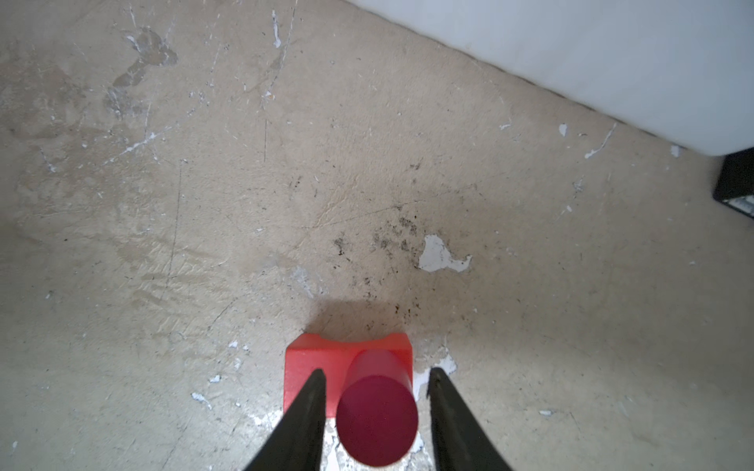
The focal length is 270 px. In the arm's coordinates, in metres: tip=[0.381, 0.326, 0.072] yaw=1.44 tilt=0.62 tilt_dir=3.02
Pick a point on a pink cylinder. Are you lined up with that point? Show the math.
Pink cylinder: at (377, 420)
Going straight down, the gripper lands at: (373, 384)
Offset right in the picture ≈ 0.001 m
Offset up in the picture ≈ -0.011 m
Picture right, in the arm's axes = (cos(yaw), sin(yaw)) = (cos(1.44), sin(1.44)) = (0.130, 0.991)
Picture up, in the arm's axes = (-sin(yaw), cos(yaw)) = (-0.991, 0.130)
Move = offset right * picture right + offset up * picture up = 0.001 * (0.130, 0.991) + (-0.011) * (-0.991, 0.130) = (0.011, 0.000) m
Goal = tip + move = (0.381, 0.326) + (0.011, 0.000) = (0.392, 0.326) m
Length of the move = sqrt(0.011^2 + 0.000^2) = 0.011 m
Lined up (within 0.02 m)? 0.011 < 0.02, so yes
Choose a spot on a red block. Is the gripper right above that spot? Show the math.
Red block: at (313, 356)
Going straight down, the gripper lands at: (373, 384)
Offset right in the picture ≈ -0.028 m
Offset up in the picture ≈ 0.001 m
Picture right, in the arm's axes = (cos(yaw), sin(yaw)) = (cos(1.44), sin(1.44)) = (0.130, 0.991)
Picture up, in the arm's axes = (-sin(yaw), cos(yaw)) = (-0.991, 0.130)
Move = offset right * picture right + offset up * picture up = -0.028 * (0.130, 0.991) + 0.001 * (-0.991, 0.130) = (-0.005, -0.028) m
Goal = tip + move = (0.381, 0.326) + (-0.005, -0.028) = (0.376, 0.298) m
Length of the move = sqrt((-0.005)^2 + (-0.028)^2) = 0.028 m
Lined up (within 0.02 m)? 0.028 >= 0.02, so no
